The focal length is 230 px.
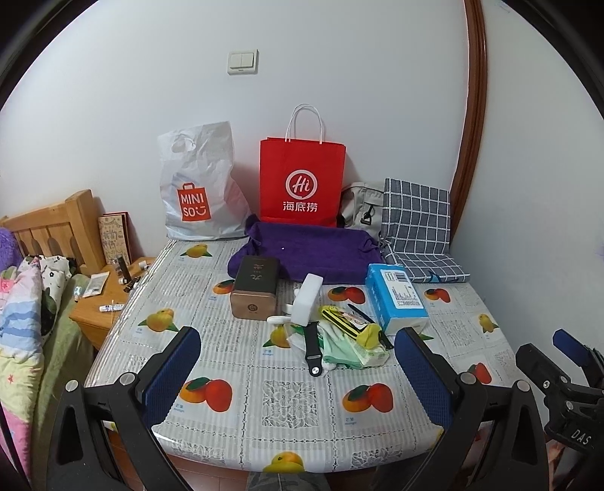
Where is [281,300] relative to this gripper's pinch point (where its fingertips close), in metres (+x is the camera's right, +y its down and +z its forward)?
(-0.035, 0.042, 0.337)

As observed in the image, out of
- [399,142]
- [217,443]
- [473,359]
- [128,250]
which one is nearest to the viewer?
[217,443]

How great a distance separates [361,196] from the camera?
2.113 feet

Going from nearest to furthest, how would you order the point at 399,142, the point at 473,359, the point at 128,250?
1. the point at 473,359
2. the point at 399,142
3. the point at 128,250

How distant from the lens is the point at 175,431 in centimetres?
22.4

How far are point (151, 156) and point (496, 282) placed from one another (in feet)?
4.022

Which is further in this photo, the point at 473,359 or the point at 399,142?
the point at 399,142

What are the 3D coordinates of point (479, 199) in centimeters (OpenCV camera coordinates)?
(64.9, -22.5, 62.5)

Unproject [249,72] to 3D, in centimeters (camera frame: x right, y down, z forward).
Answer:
(-14.3, -55.6, 50.2)

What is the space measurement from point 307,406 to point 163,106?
87.0cm

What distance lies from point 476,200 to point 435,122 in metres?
0.318

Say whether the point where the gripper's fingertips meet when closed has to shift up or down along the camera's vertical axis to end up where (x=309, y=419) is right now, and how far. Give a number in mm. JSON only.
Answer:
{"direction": "down", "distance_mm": 185}

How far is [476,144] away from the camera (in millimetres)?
572

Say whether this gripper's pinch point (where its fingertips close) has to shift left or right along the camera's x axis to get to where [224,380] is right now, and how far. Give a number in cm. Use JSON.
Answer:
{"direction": "left", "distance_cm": 11.3}

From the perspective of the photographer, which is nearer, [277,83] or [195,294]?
[195,294]

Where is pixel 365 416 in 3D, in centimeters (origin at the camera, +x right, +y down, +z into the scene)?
(9.8, 22.4, 27.5)

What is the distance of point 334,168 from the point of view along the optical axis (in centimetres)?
58.3

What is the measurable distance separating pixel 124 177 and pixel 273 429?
2.961 feet

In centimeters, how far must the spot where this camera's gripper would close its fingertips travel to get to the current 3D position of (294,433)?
23.0

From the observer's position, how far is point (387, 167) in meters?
0.697

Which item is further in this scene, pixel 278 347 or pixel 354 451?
pixel 278 347

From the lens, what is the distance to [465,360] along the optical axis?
1.133 feet

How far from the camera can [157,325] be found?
0.370 meters

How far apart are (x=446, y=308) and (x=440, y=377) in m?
0.514

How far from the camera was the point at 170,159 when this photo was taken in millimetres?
466

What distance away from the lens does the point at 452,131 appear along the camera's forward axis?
0.605 metres

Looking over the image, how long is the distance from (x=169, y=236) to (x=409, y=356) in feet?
2.275
